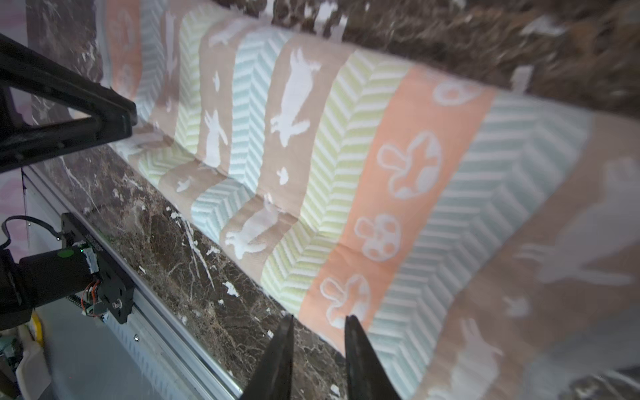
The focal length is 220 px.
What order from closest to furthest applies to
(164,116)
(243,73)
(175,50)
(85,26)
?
(243,73) < (175,50) < (164,116) < (85,26)

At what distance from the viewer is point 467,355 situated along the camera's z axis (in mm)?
100

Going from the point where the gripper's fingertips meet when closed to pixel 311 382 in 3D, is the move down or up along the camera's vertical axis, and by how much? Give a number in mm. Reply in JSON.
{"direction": "down", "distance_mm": 88}

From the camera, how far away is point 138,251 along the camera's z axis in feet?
0.93

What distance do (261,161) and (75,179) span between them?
393 mm

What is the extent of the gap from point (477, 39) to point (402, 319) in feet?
0.43

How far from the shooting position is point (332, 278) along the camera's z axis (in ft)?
0.40

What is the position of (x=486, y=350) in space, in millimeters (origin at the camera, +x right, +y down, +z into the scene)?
(74, 62, 98)

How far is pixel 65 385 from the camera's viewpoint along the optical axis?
517mm

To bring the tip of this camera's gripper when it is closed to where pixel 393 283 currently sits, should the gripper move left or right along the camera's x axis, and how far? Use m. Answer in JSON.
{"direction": "right", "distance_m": 0.040}

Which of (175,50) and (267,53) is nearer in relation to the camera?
(267,53)

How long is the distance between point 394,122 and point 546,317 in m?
0.10

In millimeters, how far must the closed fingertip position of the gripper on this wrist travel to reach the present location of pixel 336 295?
25

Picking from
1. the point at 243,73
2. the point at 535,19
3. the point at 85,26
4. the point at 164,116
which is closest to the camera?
the point at 535,19

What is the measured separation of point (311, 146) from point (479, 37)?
92 mm

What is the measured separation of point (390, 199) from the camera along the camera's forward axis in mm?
106

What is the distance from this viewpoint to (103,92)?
0.453 ft

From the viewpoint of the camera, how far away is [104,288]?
1.048 ft

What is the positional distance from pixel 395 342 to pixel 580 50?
0.459 feet

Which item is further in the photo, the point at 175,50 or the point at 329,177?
the point at 175,50

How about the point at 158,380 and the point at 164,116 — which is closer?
the point at 164,116

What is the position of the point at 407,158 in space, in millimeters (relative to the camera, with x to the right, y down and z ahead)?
(39, -17, 97)

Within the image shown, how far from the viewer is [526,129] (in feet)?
0.26

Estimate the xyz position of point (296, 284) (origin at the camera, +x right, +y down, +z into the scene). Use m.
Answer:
(-0.012, 0.043, 0.122)

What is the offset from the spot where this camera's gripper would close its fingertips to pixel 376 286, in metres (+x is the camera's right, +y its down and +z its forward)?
(0.031, -0.008, 0.021)

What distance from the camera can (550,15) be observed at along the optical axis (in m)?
0.09

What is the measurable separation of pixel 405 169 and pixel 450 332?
0.241 feet
